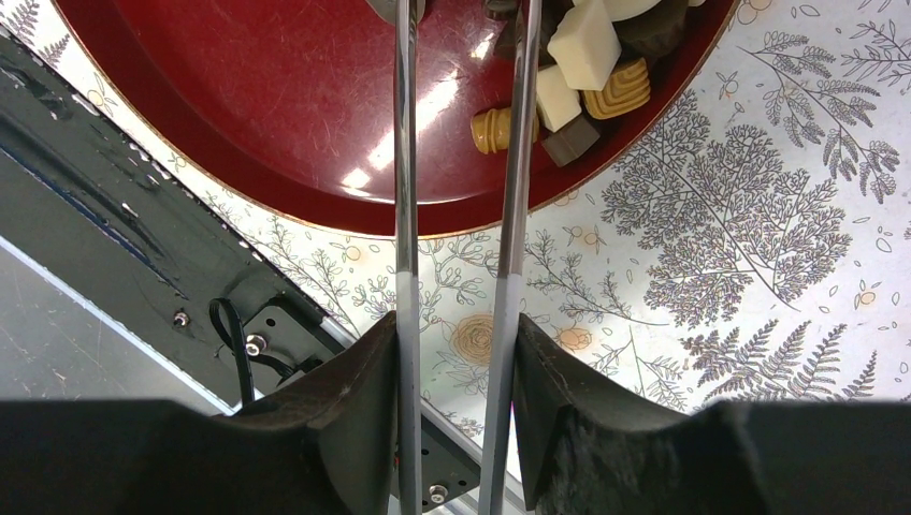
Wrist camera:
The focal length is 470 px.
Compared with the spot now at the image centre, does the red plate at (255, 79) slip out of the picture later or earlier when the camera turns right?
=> Earlier.
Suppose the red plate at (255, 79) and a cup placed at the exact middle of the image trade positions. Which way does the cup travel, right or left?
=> Left.
